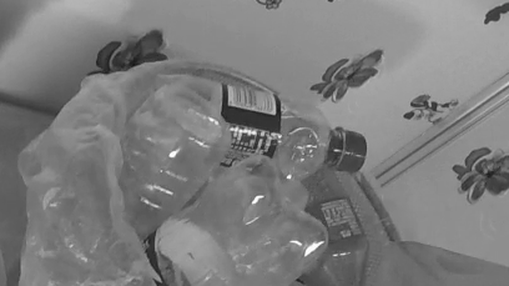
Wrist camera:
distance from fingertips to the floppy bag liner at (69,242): 0.15 m
